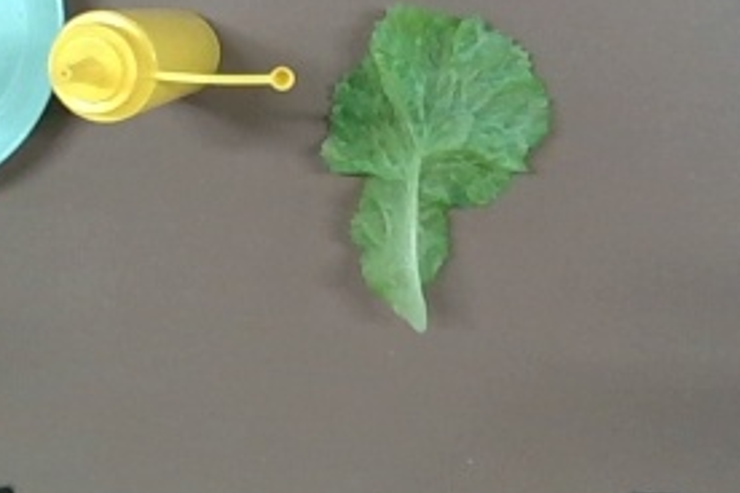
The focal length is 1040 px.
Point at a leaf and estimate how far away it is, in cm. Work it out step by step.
Pixel: (438, 116)
Endpoints: (357, 243), (495, 29)
Size in the image = √((495 - 357)² + (243 - 29)²) = 255 px
Real size ≈ 14.1 cm
Depth = focal length · real size / size in the image = 1040 · 14.1 / 255 = 57.5 cm
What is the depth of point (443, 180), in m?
0.580
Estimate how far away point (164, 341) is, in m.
0.606
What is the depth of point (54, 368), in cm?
61.0
